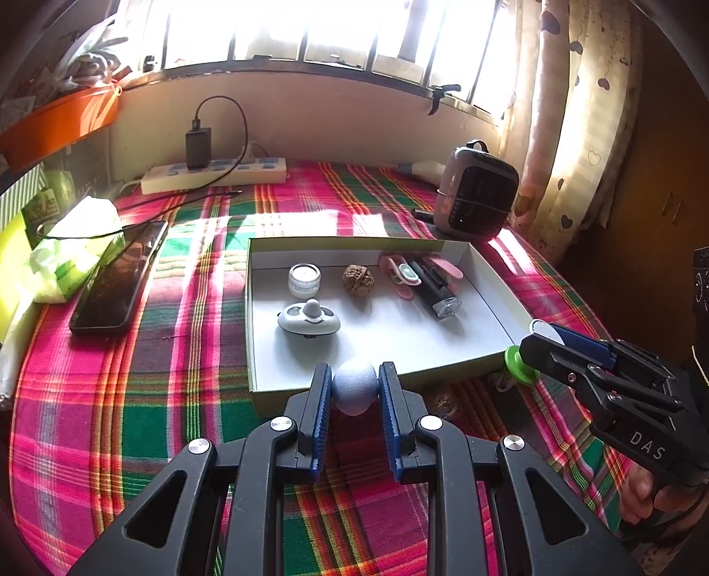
(1) With an aperture of 1 centimetre, is the gripper too narrow for the walnut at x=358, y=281?
Solution: Yep.
(2) In camera terms, the target is the walnut at x=358, y=281: what left/right, up/down and forward/back move should the shallow white box at x=382, y=327 make to get there?
Solution: Left by 2.0 centimetres, up by 3.8 centimetres, forward by 0.3 centimetres.
